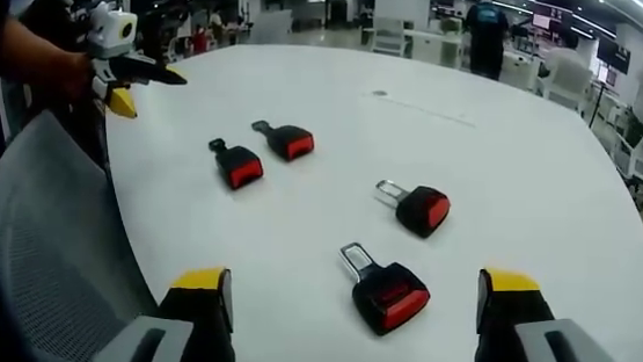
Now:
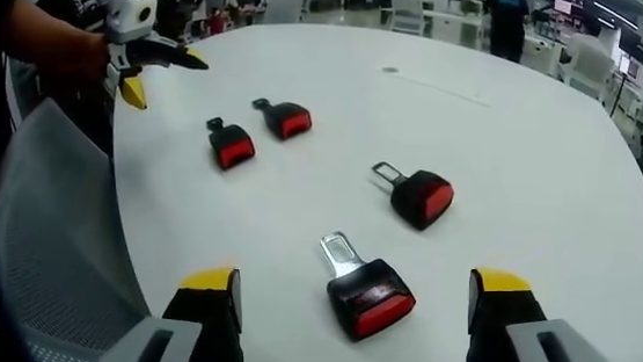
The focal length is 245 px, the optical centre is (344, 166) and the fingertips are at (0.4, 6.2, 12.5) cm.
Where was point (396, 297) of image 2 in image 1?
[416, 292]
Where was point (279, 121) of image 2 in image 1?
[284, 143]
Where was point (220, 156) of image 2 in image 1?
[230, 176]
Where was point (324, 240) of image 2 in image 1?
[343, 251]
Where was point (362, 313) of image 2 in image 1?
[389, 307]
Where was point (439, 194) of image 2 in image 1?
[438, 206]
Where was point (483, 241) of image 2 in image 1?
[480, 246]
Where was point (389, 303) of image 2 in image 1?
[411, 297]
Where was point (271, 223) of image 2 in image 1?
[288, 237]
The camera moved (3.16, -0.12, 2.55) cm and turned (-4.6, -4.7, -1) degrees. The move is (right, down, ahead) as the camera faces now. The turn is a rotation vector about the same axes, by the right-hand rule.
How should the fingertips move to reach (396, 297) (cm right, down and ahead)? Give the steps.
Same point in image 1: (416, 292)
Lens distortion: too large to triangulate
Depth ~ 14.3 cm
Right of the camera ~ 3.5 cm
Down from the camera ~ 8.7 cm
Offset = (right, down, depth) - fingertips = (3.5, 8.7, 14.3) - (0.4, 6.2, 12.5) = (3.1, 2.5, 1.8) cm
Between the fingers? no
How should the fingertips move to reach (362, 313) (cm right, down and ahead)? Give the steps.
Same point in image 1: (389, 307)
Lens distortion: large, but it has little effect on this depth
Corrected for the turn = (389, 307) rotated by (4.6, 4.7, 1) degrees = (406, 285)
Parallax in x = 406 - 362 = 44 px
Pixels from centre = 406 - 344 = 62 px
Depth = (focal length * move right - pixels from centre * move ahead) / parallax = (245 * 3.16 - 62 * 2.55) / 44 = (774.2 - 158.1) / 44 = 616.1 / 44 = 14.0 cm
Right of the camera ~ 1.2 cm
Down from the camera ~ 9.6 cm
Offset = (right, down, depth) - fingertips = (1.2, 9.6, 14.0) - (0.4, 6.2, 12.5) = (0.8, 3.4, 1.5) cm
Between the fingers? no
